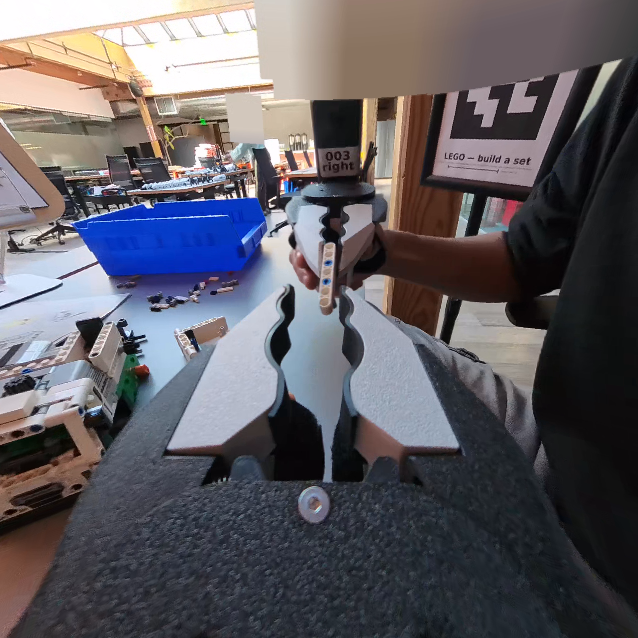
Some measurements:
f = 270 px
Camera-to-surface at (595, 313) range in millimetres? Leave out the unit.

209

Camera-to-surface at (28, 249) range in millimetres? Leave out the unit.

3540

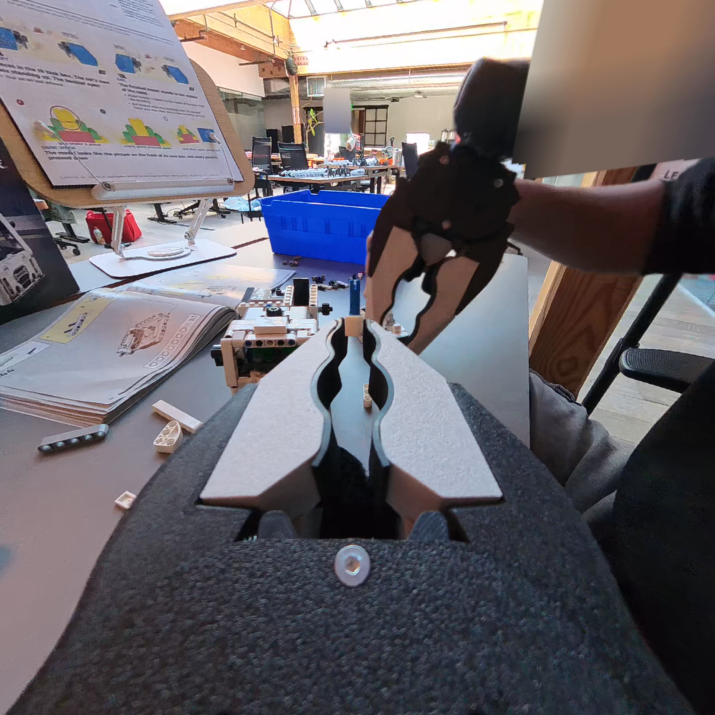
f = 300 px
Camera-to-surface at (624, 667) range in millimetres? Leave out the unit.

42

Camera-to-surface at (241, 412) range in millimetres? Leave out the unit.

85

